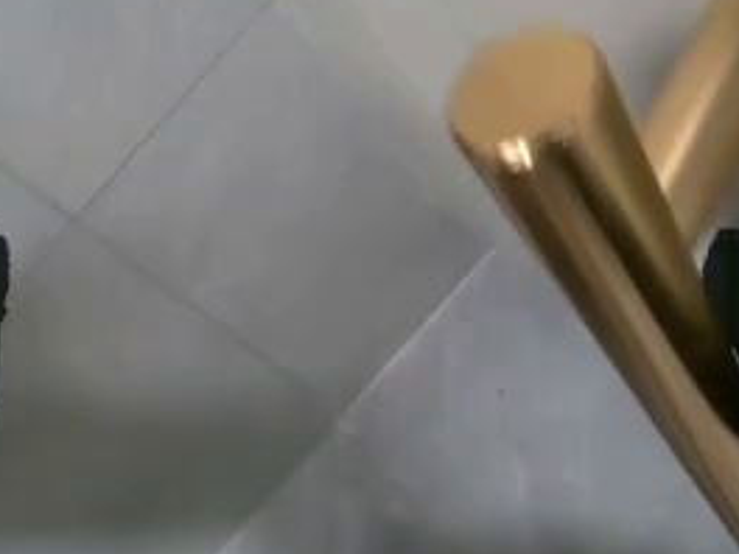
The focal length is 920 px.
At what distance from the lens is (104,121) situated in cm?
75.6

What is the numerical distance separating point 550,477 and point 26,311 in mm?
473

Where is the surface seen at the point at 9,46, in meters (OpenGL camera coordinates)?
(-0.278, 0.178, -0.686)

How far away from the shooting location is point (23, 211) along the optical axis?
737 mm

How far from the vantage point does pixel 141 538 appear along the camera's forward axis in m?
1.01

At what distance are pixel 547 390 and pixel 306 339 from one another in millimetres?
267

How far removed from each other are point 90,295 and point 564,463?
43.6cm

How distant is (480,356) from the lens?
0.86 m

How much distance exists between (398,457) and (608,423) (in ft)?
0.68

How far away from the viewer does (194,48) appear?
771 millimetres

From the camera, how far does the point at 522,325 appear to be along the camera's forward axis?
0.85 m

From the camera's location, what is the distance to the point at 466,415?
2.780 feet

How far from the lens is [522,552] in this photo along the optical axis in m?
0.77

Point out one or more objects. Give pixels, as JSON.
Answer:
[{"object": "gold handle", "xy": [628, 264]}]

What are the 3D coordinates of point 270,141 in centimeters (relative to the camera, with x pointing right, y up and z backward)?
(-9.3, 12.4, -83.9)
